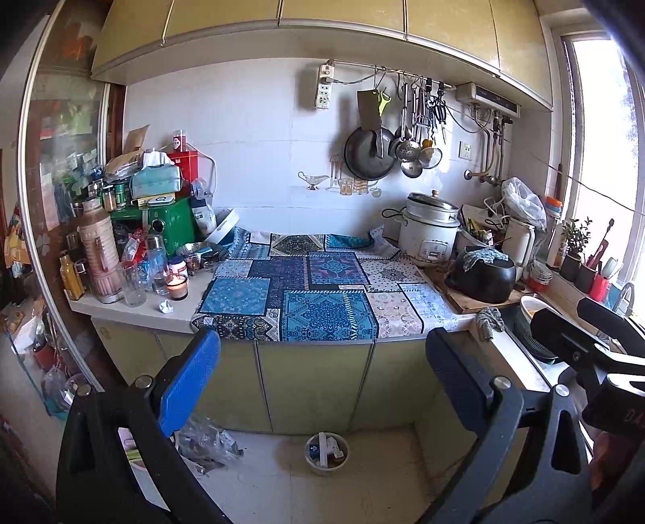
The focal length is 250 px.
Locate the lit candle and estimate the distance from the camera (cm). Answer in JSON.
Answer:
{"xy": [177, 285], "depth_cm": 64.1}

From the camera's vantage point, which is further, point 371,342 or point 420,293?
point 420,293

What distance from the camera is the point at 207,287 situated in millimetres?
730

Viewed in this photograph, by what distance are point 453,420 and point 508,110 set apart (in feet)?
4.43

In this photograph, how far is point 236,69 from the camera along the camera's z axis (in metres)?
0.76

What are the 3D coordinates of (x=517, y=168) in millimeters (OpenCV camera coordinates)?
(1007, -474, 927)

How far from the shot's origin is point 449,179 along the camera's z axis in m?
1.04

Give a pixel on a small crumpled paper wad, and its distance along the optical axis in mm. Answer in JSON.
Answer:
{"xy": [165, 306], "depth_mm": 586}

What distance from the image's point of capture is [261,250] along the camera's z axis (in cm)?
102.3

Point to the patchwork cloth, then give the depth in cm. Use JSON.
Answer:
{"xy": [319, 294], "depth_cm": 75.0}

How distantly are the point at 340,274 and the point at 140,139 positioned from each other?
1.03 m

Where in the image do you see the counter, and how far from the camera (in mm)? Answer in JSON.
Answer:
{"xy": [133, 319], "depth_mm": 569}

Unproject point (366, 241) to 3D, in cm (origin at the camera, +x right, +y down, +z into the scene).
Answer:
(18.9, -8.2, 108.3)

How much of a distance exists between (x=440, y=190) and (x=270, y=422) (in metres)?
1.29

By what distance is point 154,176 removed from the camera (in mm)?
710

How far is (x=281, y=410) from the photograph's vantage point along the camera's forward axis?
0.81 m

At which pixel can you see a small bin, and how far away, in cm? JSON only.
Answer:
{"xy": [327, 452], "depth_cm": 75.6}

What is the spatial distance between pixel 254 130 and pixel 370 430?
142.3 cm

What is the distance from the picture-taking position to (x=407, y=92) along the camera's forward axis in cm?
80.4

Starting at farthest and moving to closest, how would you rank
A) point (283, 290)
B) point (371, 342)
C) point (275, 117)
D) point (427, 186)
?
point (427, 186)
point (275, 117)
point (283, 290)
point (371, 342)

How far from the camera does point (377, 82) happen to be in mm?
803

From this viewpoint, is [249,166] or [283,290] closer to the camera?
[283,290]
